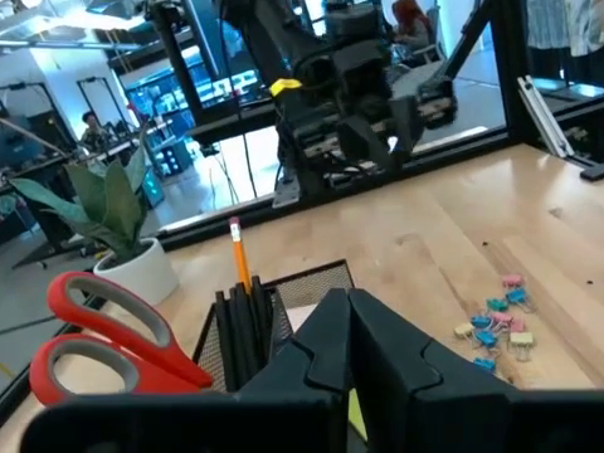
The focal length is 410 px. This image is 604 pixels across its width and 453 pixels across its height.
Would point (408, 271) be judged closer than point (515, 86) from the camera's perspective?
Yes

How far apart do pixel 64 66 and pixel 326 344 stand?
521.7 centimetres

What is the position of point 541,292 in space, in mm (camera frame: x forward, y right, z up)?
(340, 203, -56)

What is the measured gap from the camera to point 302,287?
41.6 centimetres

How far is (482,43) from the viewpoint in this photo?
0.631 metres

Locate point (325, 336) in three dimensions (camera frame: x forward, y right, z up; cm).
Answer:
(7.6, 0.4, -2.1)

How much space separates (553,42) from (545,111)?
10.827 feet

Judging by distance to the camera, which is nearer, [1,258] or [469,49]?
[469,49]

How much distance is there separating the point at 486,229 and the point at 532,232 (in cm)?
4.8

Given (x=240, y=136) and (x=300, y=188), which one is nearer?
(x=300, y=188)

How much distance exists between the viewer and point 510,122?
0.660 meters

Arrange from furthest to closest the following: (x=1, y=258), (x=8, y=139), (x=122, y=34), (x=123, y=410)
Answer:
(x=1, y=258) > (x=122, y=34) > (x=8, y=139) > (x=123, y=410)

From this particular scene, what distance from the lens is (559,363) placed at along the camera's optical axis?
10.71 inches

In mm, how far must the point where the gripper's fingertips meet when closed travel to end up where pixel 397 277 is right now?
340

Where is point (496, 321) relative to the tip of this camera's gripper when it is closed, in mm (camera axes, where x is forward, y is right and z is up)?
(216, 146, -56)

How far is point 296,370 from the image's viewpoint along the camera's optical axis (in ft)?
0.208

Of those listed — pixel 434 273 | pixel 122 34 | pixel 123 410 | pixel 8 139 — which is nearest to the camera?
pixel 123 410

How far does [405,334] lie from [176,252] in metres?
0.717

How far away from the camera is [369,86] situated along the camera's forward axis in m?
0.440

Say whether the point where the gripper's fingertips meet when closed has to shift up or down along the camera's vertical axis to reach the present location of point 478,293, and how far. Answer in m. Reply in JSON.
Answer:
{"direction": "down", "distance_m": 0.041}

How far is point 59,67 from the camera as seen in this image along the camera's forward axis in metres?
4.297

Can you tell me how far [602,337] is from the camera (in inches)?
10.95

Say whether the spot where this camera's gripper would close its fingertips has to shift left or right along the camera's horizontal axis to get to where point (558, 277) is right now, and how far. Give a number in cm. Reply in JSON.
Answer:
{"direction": "right", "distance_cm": 21.1}

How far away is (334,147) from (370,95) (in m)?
0.074

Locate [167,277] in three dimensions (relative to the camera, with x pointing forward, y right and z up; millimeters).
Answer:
(587, -193, -74)

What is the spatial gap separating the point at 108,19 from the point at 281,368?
5.369 metres

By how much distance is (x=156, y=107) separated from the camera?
452.4 cm
